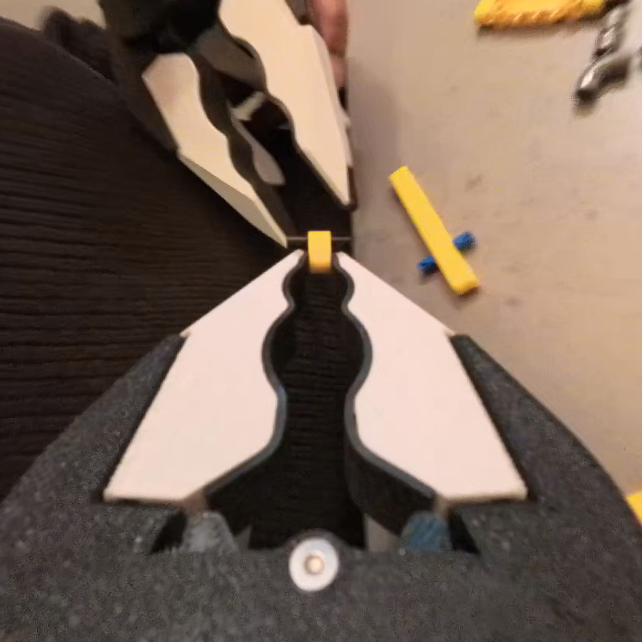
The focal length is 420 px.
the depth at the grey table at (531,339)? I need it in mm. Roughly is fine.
143

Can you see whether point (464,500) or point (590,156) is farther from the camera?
point (590,156)

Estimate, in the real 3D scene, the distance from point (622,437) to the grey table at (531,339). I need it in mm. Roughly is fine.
38

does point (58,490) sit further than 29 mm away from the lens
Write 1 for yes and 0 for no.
1

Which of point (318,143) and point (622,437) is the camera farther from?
point (318,143)

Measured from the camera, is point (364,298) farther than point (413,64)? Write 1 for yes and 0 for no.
0

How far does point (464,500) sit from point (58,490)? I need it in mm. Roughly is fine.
61

